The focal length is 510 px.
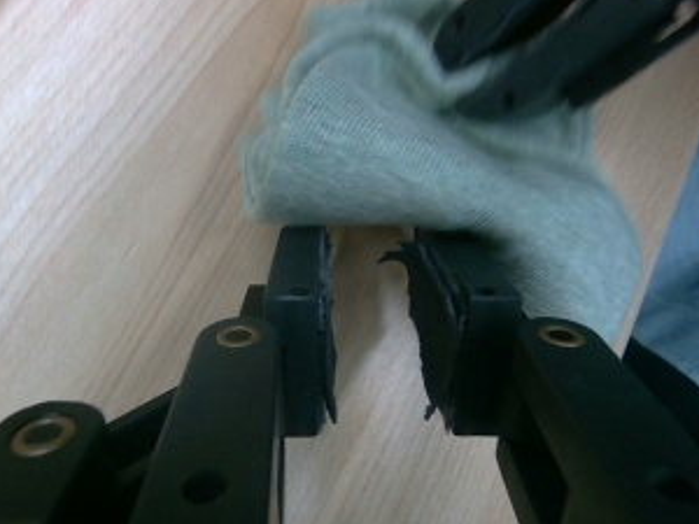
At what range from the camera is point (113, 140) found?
0.370ft

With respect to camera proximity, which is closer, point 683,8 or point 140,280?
point 683,8

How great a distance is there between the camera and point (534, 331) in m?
0.072

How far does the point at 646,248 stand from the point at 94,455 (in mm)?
143

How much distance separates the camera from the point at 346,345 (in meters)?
0.120

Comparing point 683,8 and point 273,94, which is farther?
point 273,94

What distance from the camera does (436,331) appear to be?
0.086 meters

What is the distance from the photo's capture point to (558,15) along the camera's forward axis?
0.323ft

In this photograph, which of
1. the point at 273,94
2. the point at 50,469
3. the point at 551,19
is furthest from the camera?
the point at 273,94

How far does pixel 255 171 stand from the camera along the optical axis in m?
0.098

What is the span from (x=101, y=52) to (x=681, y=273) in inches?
9.57

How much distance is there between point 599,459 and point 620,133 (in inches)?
4.74

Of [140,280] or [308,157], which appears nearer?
[308,157]

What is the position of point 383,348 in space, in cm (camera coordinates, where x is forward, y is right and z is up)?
(12.2, 0.8, -2.1)

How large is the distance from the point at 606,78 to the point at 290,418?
0.082 meters

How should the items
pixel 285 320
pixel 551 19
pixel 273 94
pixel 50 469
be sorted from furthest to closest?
pixel 273 94 > pixel 551 19 > pixel 285 320 > pixel 50 469

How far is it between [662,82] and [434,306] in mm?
117

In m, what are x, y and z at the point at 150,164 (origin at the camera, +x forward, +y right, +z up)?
(0.114, -0.046, 0.022)

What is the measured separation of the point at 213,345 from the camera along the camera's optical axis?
70mm

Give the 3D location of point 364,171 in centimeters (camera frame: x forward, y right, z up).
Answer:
(8.5, 0.2, 1.5)

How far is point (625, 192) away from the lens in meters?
0.143

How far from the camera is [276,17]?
0.125 metres

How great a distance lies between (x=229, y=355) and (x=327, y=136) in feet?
0.134
